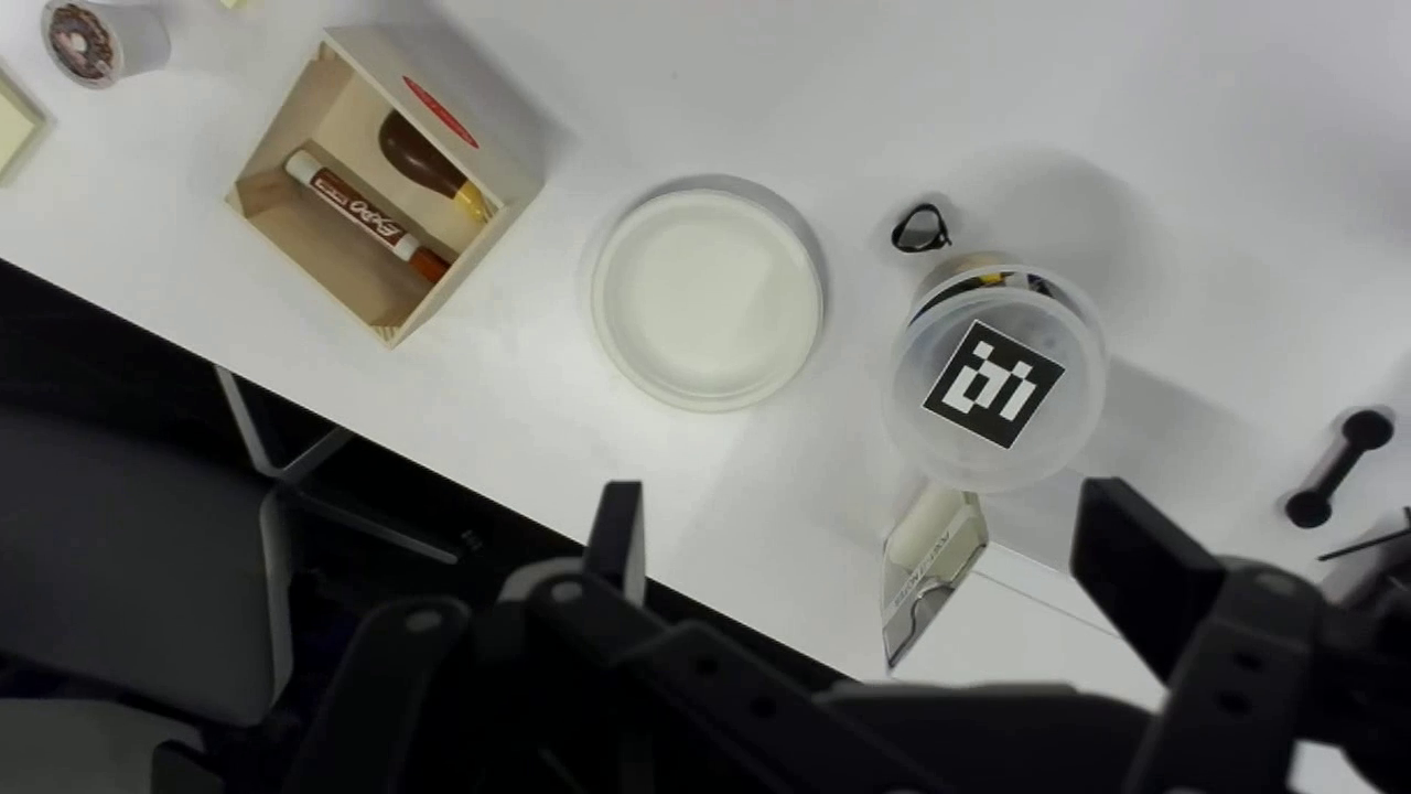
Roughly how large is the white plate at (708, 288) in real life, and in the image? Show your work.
Real size ≈ 14.6 cm
Edges: (600, 255), (811, 346)
Size in pixels = √((811 - 600)² + (346 - 255)²) = 230 px
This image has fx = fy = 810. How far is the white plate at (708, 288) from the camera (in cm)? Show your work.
Distance = focal length · real size / size in pixels = 810 · 14.6 / 230 = 51.4 cm
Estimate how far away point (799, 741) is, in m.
0.078
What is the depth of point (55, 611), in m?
1.152
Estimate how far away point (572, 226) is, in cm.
52.1
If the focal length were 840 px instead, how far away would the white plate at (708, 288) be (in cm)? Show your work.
Distance = focal length · real size / size in pixels = 840 · 14.6 / 230 = 53.3 cm
